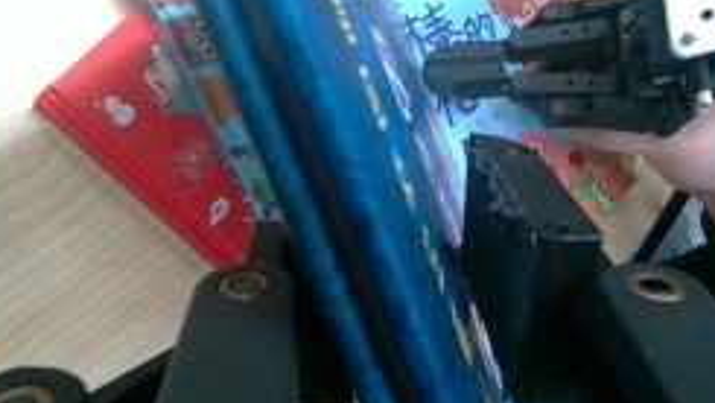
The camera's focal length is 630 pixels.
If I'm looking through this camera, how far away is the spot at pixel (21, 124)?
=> The depth is 248 millimetres.
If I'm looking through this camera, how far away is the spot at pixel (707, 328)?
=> The depth is 67 millimetres.
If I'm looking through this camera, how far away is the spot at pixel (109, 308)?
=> The depth is 261 millimetres.
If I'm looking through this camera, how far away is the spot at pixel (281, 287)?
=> The depth is 75 millimetres.
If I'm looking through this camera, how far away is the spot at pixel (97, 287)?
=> The depth is 260 millimetres.
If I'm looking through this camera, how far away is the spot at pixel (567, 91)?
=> The depth is 319 millimetres.
